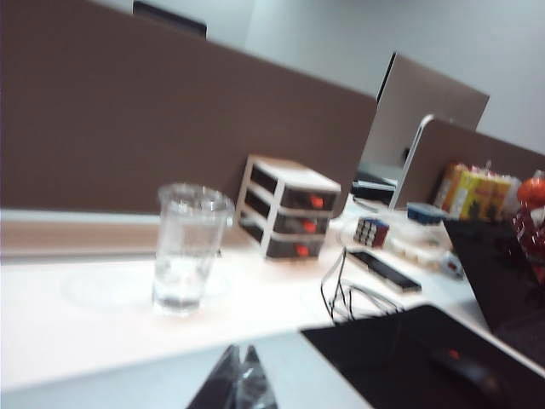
Looking at the point at (159, 128) and the point at (356, 240), what sits nearer the lens is the point at (159, 128).
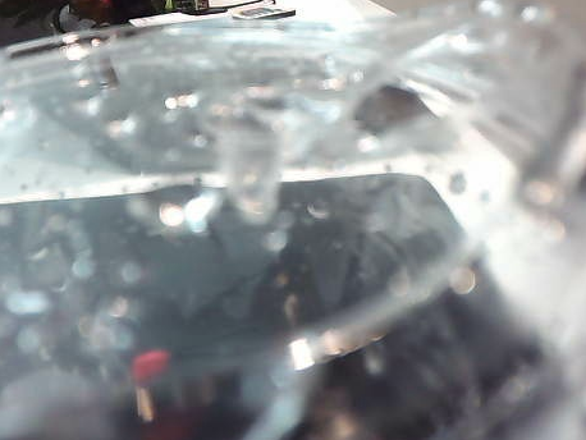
Looking at the point at (99, 1) and the point at (305, 7), what sits nearer the lens is the point at (99, 1).
